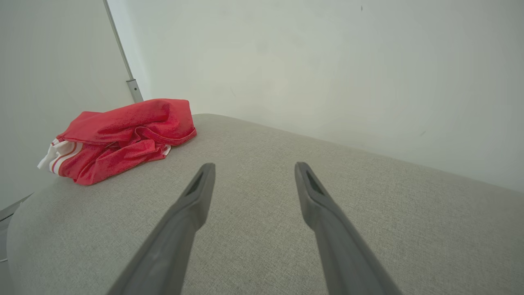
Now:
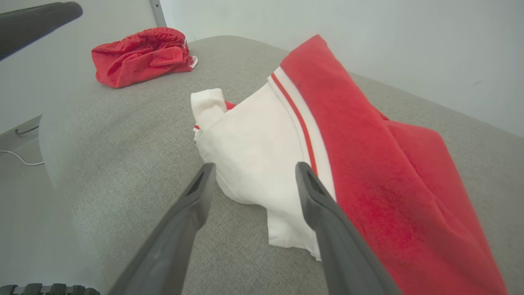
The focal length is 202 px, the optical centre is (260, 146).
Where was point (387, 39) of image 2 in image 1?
[343, 116]
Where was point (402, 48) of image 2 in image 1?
[357, 121]
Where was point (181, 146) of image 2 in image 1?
hidden
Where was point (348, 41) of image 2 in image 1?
[311, 120]
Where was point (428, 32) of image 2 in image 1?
[375, 107]
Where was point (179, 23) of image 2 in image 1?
hidden
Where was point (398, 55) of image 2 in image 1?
[355, 127]
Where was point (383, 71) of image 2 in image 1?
[347, 141]
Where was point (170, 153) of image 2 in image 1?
hidden
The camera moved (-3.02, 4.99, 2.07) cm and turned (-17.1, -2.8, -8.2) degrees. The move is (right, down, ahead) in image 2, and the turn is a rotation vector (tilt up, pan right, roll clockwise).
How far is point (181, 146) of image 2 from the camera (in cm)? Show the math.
Match in image 1: hidden, so can't triangulate
Estimated depth ≈ 21.7 cm
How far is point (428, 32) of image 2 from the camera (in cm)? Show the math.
Match in image 1: (375, 107)
Lens distortion: too large to triangulate
Estimated depth ≈ 39.5 cm
